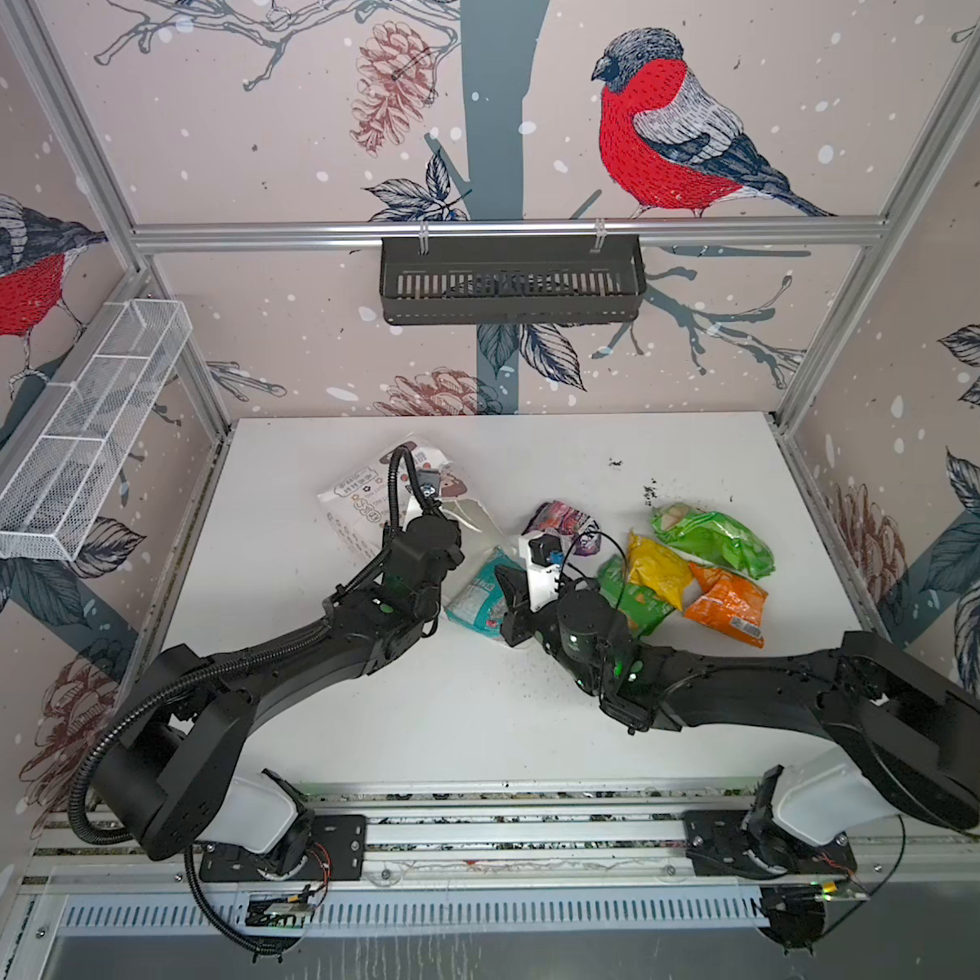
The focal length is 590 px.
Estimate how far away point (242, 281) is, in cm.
102.2
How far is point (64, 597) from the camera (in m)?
0.816
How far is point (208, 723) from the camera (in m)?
0.433
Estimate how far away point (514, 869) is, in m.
0.731
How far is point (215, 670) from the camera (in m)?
0.472
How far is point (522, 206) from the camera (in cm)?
94.7
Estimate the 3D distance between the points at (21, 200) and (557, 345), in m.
0.842
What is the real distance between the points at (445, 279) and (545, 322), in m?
0.241
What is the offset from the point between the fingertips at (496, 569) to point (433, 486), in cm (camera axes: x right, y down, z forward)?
-8.1, -11.6, -8.1
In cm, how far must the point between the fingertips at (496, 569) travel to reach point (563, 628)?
20.3
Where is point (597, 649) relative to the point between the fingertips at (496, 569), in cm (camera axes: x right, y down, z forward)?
9.9, 5.3, -18.9
